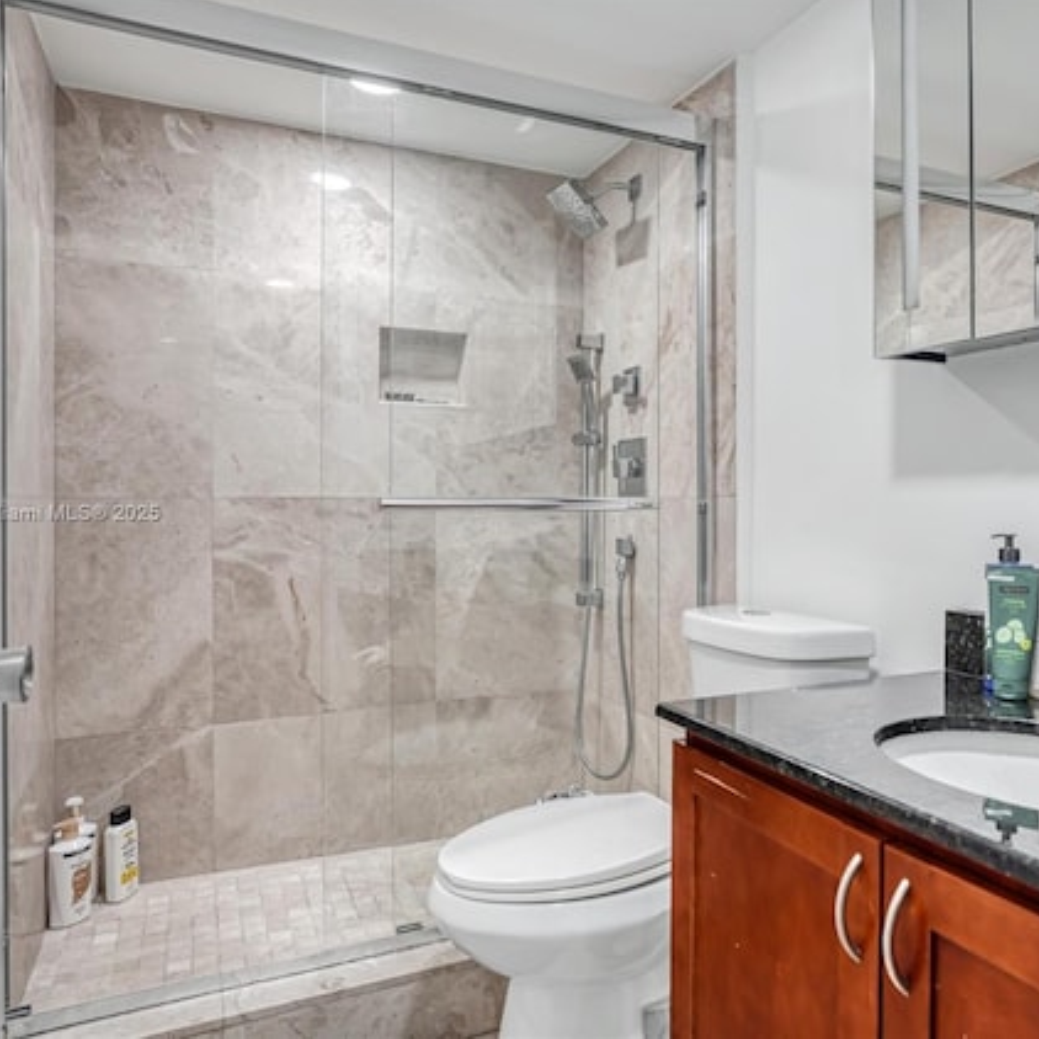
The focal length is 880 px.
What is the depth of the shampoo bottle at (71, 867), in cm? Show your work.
Opposite edges: (71, 817), (71, 926)
Physical size ≈ 26.4 cm
Size in the image = 926 - 817 = 109 px
Distance = focal length * physical size / size in the image = 880 * 26.4 / 109 = 213.1 cm
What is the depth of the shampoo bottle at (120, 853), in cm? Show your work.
Opposite edges: (119, 805), (119, 903)
Physical size ≈ 25.6 cm
Size in the image = 903 - 805 = 98 px
Distance = focal length * physical size / size in the image = 880 * 25.6 / 98 = 229.9 cm
